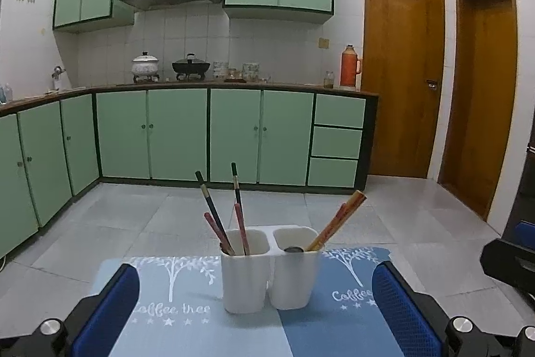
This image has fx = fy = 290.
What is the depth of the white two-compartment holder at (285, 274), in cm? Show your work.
Actual size: about 13.8 cm
Edges: (222, 272), (317, 265)
Size in the image = sqrt((317 - 222)^2 + (272 - 265)^2) = 95 px
Distance from the camera = focal length * actual size / size in the image = 290 * 13.8 / 95 = 42.1 cm
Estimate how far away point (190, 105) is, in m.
1.960
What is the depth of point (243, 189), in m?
2.178
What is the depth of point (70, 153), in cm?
170.1
